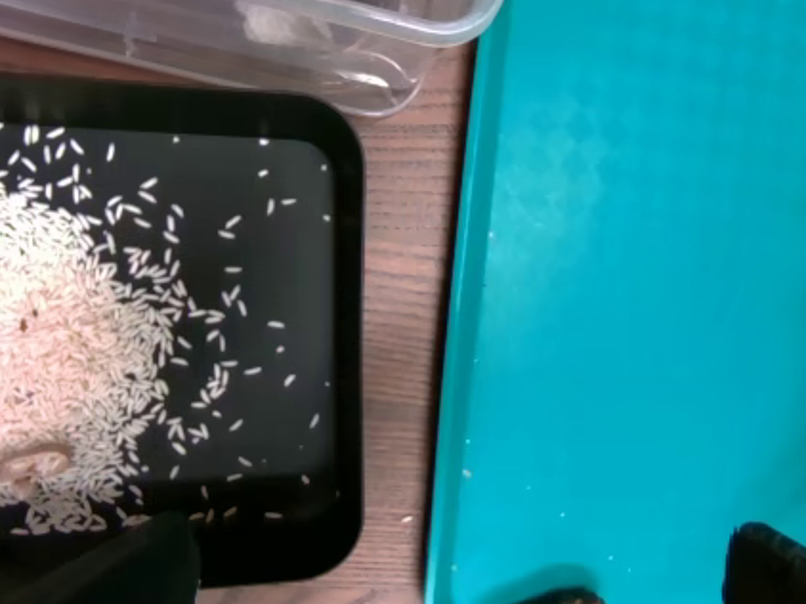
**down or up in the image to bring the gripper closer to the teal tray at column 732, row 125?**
up

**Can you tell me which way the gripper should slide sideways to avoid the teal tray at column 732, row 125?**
left

